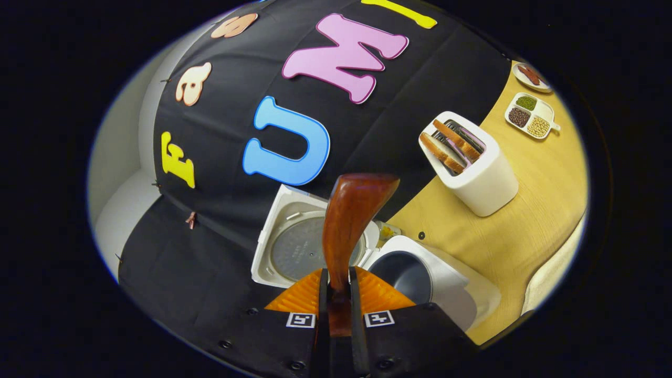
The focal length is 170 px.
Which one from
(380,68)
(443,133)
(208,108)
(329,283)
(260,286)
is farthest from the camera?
(260,286)

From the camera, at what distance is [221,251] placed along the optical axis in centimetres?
63.5

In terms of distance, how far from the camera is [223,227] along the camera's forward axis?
0.604 meters

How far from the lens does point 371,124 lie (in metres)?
0.480

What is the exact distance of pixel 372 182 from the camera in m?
0.084

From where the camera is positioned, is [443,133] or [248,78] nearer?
[443,133]

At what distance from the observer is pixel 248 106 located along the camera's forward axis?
1.460 ft

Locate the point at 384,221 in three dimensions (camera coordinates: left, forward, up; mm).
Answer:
(-191, 645, -131)

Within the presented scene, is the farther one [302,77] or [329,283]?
[302,77]

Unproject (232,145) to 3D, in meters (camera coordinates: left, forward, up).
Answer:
(0.376, 0.509, 0.195)

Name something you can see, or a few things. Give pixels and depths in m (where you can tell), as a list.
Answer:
- spoon (349, 220): 0.091 m
- white toaster (480, 178): 0.185 m
- small plate (530, 76)
- cooker (446, 283): 0.158 m

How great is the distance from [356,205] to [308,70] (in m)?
0.519

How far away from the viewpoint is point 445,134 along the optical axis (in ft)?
0.715

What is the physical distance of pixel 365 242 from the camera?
32.1cm

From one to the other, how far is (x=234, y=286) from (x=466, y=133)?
1.226m

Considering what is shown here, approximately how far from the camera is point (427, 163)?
0.538m

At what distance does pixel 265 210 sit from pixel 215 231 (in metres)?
0.303

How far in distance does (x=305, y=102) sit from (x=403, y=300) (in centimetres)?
55.5
